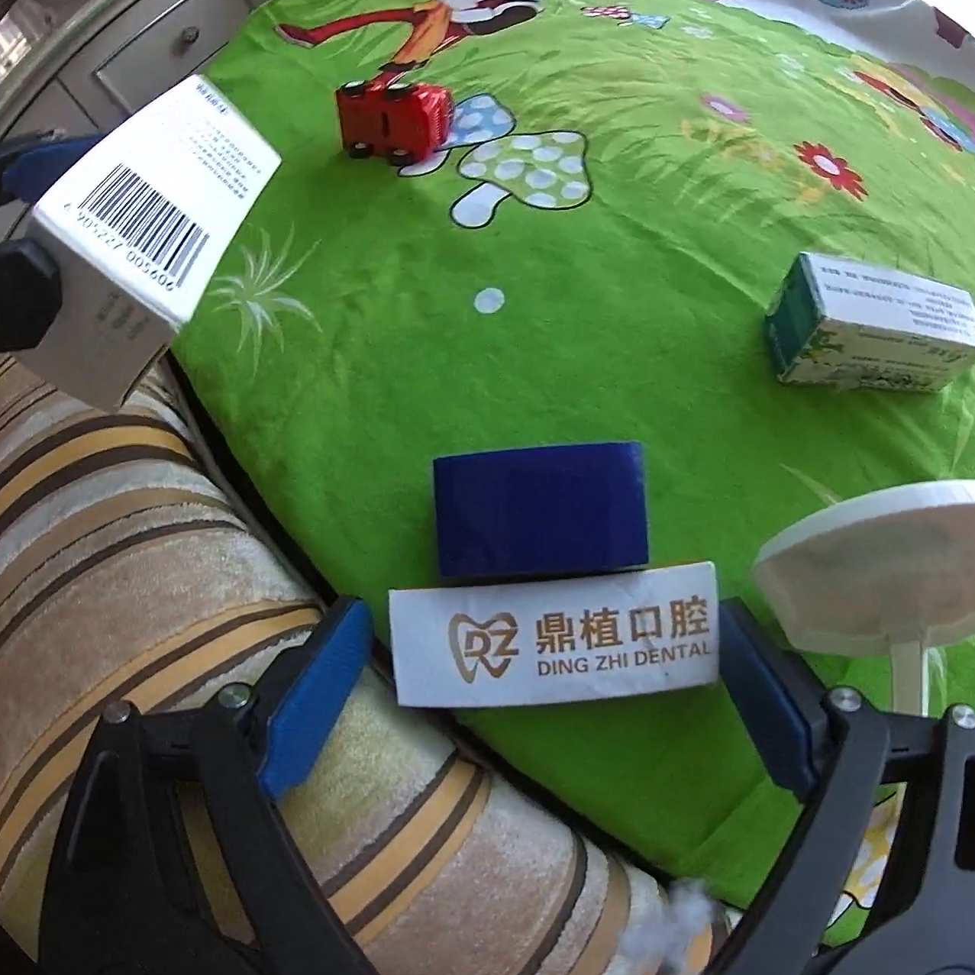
> Against the green box located at (879, 327), is the red toy car nearer to or farther from the camera? Reply closer or farther.
farther
> Estimate the width of the blue block located at (540, 508): is it above 0.57 inches?
yes
> Is the green box located at (879, 327) to the left or right of the red toy car in the image?
right
> To reach the green box located at (879, 327), which vertical direction in the picture must the dental box located at (554, 637) travel?
up
> In the wrist camera image, does the green box located at (879, 327) need to be moved right or left to be at the blue block located at (540, 508)?
left
> Across the image, toward the red toy car, which way does the dental box located at (554, 637) need to go? Left or right?
left
